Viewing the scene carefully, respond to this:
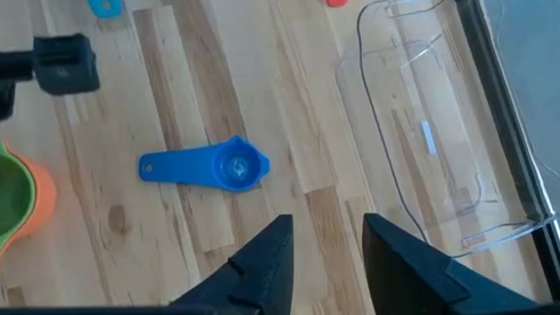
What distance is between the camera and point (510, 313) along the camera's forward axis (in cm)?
4.2

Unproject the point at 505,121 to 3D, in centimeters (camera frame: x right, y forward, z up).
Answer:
(29.8, 47.1, 4.8)

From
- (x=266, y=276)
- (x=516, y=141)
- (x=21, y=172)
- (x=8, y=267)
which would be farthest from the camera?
(x=516, y=141)

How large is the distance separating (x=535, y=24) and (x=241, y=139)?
5.775 ft

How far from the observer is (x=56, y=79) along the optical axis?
23.5cm

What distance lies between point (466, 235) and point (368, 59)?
251 millimetres

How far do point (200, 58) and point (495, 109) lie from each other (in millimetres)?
381

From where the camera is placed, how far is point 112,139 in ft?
1.310

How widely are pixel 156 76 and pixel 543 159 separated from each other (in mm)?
1628

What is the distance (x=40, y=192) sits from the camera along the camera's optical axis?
342mm

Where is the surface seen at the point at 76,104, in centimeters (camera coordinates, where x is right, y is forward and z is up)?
(-21.4, 40.0, 5.6)

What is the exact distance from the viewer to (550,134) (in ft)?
4.921

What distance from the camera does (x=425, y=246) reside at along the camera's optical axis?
0.080m

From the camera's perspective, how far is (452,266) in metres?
0.069

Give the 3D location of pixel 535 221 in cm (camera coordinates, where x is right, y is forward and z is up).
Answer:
(32.9, 45.4, -8.2)

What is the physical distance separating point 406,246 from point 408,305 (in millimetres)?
13

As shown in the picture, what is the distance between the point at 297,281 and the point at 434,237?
0.575 feet

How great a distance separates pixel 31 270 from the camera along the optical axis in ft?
1.211

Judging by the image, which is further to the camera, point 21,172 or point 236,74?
point 236,74

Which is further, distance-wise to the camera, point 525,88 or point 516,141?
point 525,88

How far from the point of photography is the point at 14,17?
403mm

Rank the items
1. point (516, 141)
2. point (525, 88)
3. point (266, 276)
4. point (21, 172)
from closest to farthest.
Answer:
point (266, 276)
point (21, 172)
point (516, 141)
point (525, 88)

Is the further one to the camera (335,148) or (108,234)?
(335,148)
